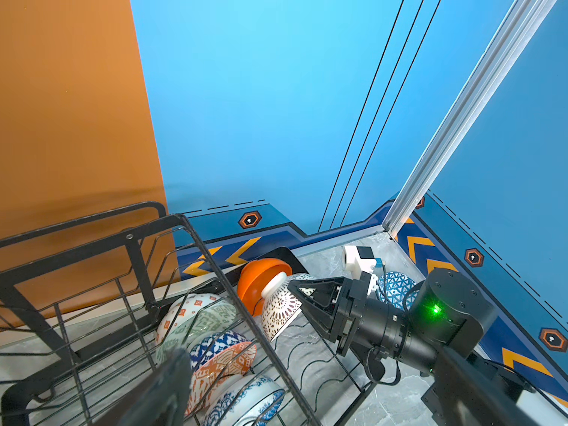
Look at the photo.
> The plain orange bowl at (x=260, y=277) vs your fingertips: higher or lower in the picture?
The plain orange bowl at (x=260, y=277) is higher in the picture.
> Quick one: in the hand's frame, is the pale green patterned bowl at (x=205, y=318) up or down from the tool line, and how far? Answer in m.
Move 0.184 meters down.
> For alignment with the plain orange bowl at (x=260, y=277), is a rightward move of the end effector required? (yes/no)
No
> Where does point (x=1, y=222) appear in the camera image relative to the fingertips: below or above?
In the camera image, point (x=1, y=222) is above the fingertips.
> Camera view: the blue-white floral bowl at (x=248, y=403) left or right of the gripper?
Left for the blue-white floral bowl at (x=248, y=403).
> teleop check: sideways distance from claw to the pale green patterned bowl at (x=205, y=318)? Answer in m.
0.150 meters left, roughly.
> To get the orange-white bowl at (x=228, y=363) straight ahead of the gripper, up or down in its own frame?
Shift down.
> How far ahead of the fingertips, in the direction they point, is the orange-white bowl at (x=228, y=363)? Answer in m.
0.159 meters or so.
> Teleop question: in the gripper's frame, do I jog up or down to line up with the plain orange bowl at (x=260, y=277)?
Go down.
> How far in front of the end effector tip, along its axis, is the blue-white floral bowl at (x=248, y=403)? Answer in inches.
About 4.4 inches along the axis.
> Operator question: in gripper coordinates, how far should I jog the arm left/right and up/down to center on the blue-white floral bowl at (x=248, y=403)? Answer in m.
It's 0.075 meters left and 0.220 meters down.
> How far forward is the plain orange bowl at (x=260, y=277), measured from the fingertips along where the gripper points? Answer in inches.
Still 11.0 inches.
